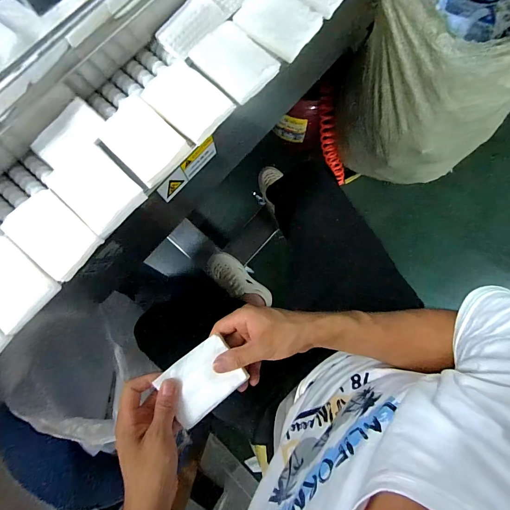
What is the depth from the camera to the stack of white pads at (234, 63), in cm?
40.9
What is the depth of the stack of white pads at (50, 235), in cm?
36.2
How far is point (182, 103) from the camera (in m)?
0.39
